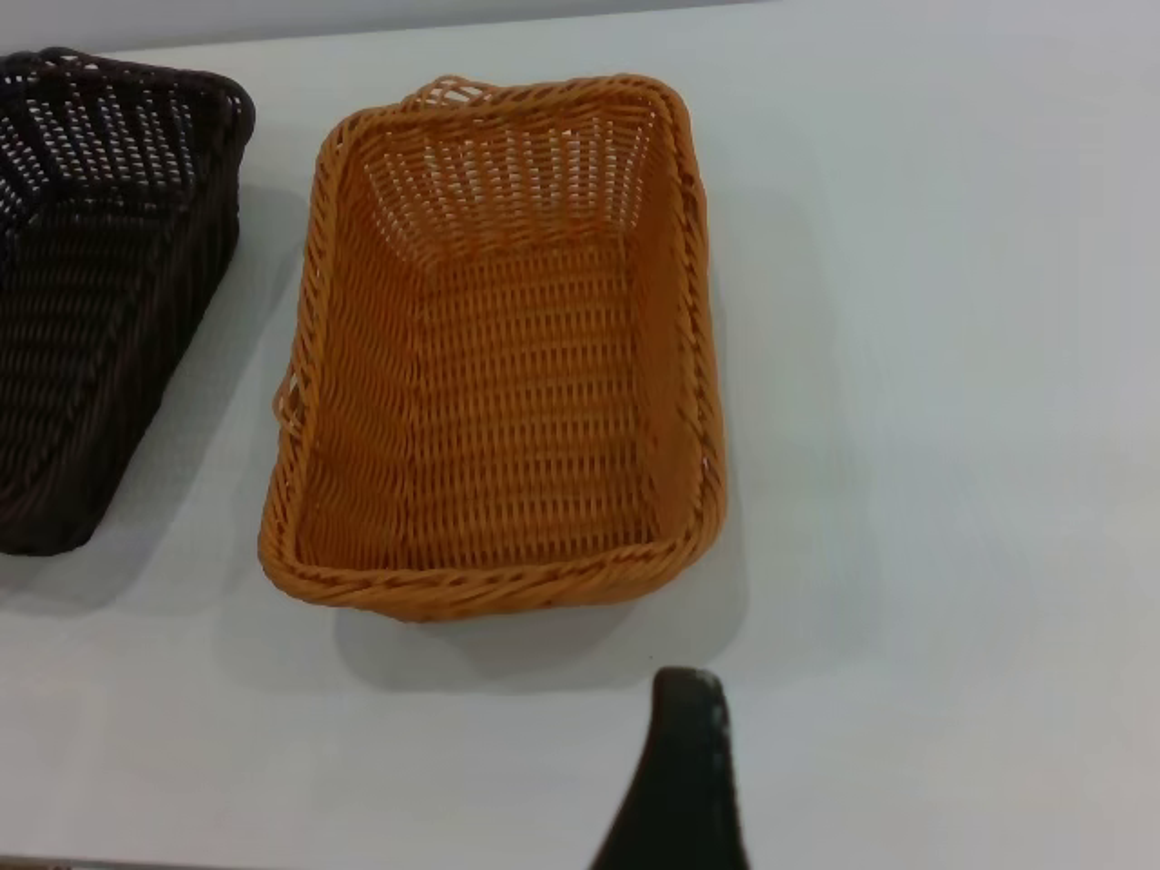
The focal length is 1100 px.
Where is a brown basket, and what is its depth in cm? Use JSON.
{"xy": [497, 363], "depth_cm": 56.9}
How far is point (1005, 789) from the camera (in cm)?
44.0
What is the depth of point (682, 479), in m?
0.452
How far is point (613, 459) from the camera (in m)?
0.529
